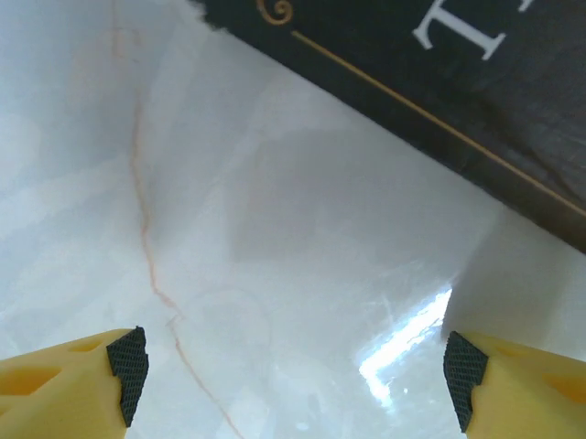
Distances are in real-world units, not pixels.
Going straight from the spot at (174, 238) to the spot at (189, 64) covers 5.0 centimetres.
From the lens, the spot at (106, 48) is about 9.1 centimetres away.
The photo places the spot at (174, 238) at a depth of 10.9 centimetres.
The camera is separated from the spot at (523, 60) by 6.5 centimetres.
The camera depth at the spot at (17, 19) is 9.5 centimetres.
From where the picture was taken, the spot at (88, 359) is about 7.3 centimetres away.
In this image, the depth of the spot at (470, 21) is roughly 6.5 centimetres.
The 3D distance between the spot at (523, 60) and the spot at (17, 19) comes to 12.1 centimetres.
